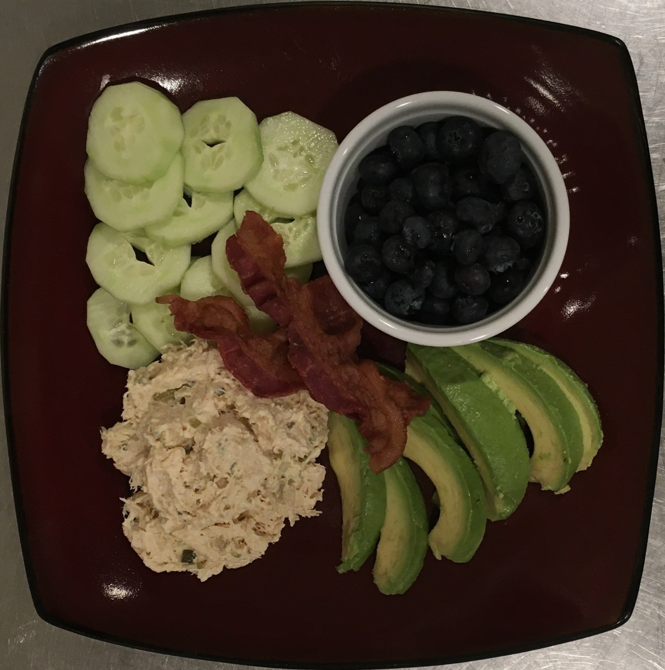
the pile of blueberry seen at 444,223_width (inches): 2.9
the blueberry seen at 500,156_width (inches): 0.7
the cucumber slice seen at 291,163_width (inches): 1.5
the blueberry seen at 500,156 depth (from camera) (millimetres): 283
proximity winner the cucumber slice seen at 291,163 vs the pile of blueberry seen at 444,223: pile of blueberry
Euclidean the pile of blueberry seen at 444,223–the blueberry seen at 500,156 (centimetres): 3.0
